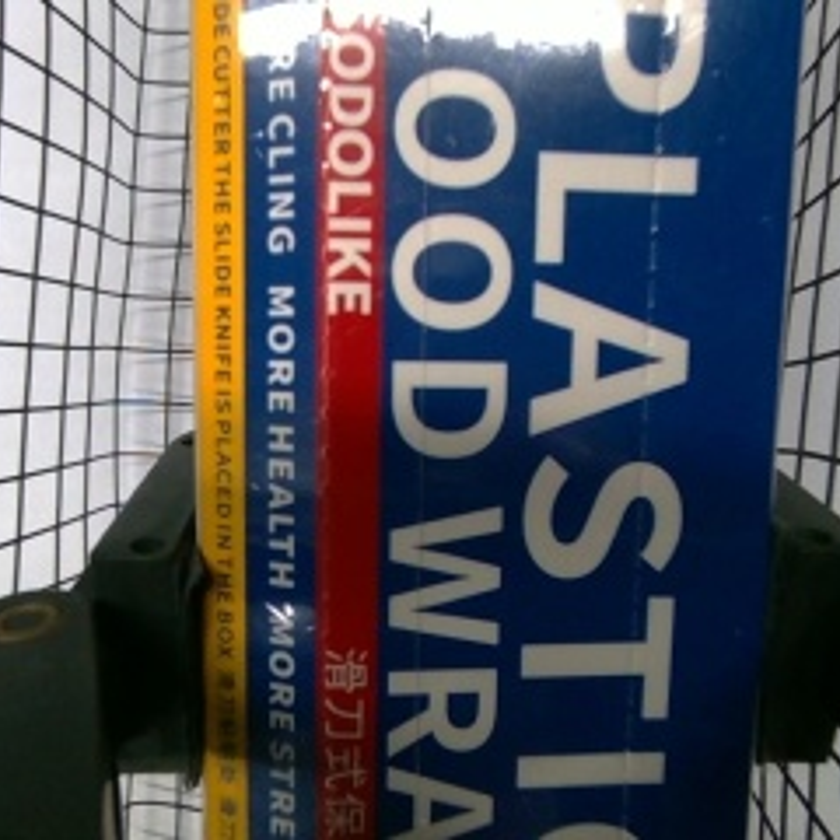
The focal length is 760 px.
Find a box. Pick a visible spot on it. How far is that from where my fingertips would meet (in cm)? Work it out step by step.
Where the fingertips would meet: pixel (443, 464), depth ≈ 11.2 cm
Box: pixel (495, 169), depth ≈ 6.4 cm
Forward = object depth − fingertip depth = 6.4 − 11.2 = -4.8 cm
Right of the fingertips ≈ 0.1 cm
Down from the fingertips ≈ -2.8 cm
Straight-line distance = √(forward² + right² + down²) = √((-4.8)² + 0.1² + (-2.8)²) = 5.6 cm
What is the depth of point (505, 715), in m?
0.07
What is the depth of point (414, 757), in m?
0.07
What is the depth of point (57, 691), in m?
0.06
